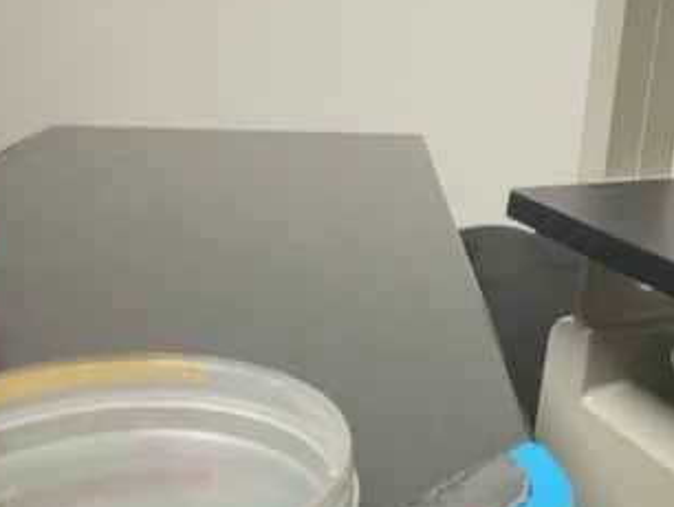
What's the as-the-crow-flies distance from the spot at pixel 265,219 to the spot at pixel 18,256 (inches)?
Around 4.3 inches.
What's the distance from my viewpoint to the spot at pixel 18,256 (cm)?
The spot at pixel 18,256 sits about 38.3 centimeters away.
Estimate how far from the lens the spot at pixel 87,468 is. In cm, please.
About 21.2 centimeters from the camera.
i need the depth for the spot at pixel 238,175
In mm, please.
That's 542 millimeters.
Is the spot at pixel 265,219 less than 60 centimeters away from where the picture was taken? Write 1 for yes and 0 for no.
1
